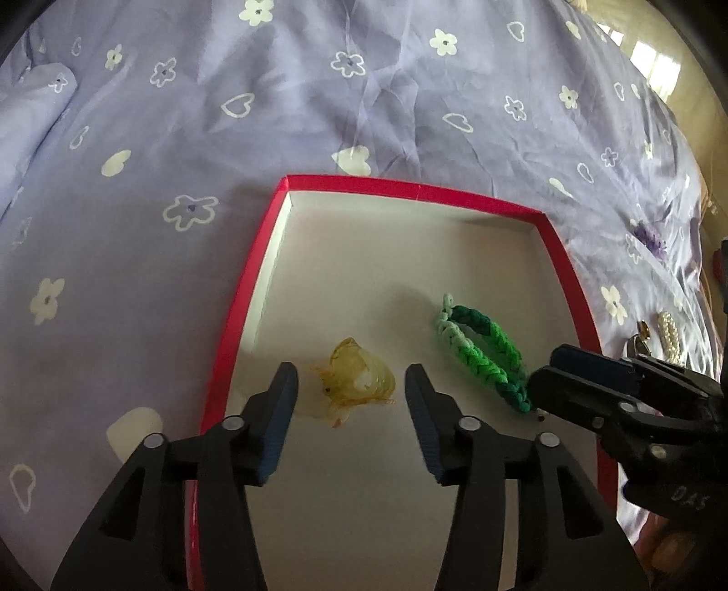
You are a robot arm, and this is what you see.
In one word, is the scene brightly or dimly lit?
Dimly

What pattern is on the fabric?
Flowers and hearts

I want to know how far the red-rimmed box lid seen at (412,187) is from the camera.
Somewhere near 18.5 cm.

Which one's nearer, the point at (240,384) or the point at (509,212)?
The point at (240,384) is nearer the lens.

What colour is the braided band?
The braided band is green, in light and dark shades.

